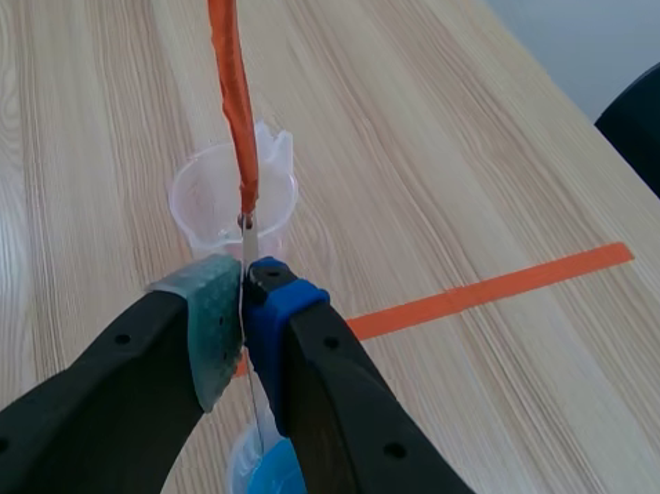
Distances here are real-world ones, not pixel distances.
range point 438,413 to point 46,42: 596 millimetres
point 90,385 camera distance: 73 millimetres
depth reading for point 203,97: 577 millimetres
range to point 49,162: 520 millimetres
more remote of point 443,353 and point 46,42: point 46,42
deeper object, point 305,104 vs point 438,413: point 305,104
